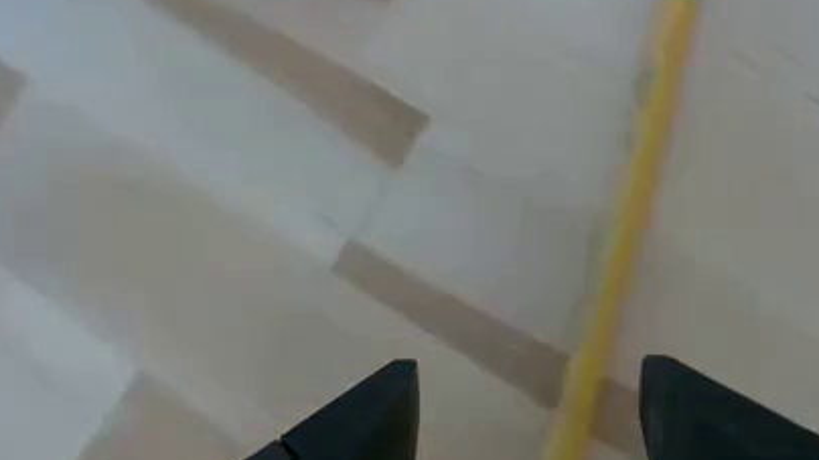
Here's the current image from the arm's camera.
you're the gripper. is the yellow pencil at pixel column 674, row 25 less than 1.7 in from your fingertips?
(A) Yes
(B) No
B
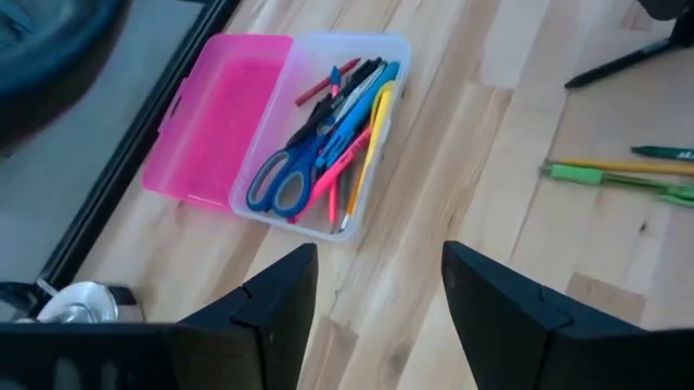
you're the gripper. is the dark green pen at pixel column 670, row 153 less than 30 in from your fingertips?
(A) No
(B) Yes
B
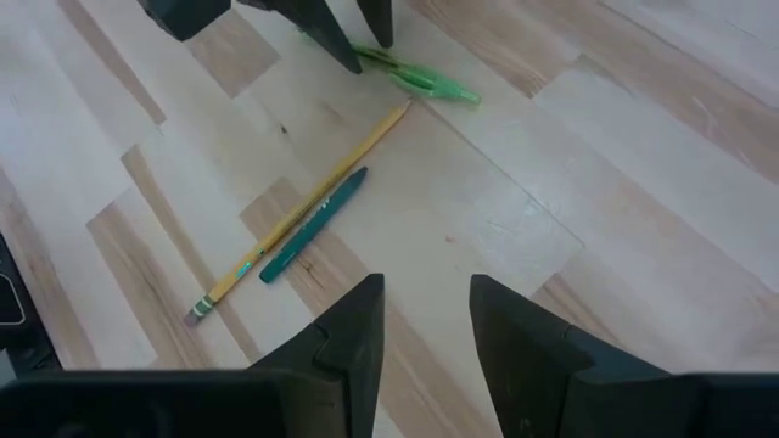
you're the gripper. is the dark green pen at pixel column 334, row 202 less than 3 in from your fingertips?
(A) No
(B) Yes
A
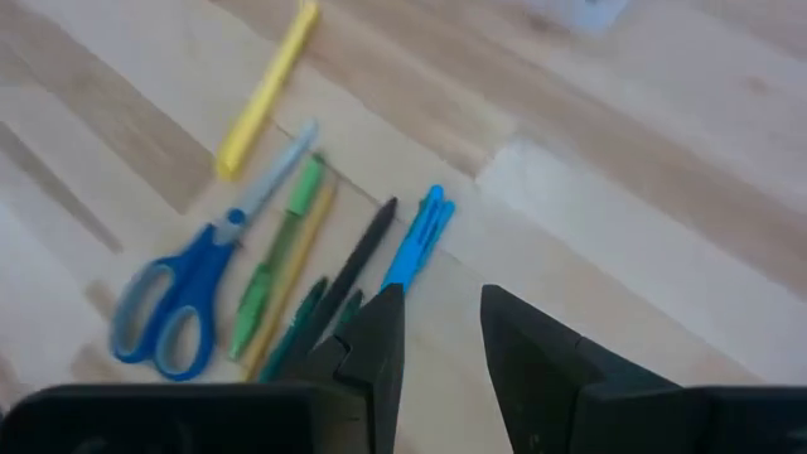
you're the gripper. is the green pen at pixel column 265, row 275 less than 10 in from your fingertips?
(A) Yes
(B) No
A
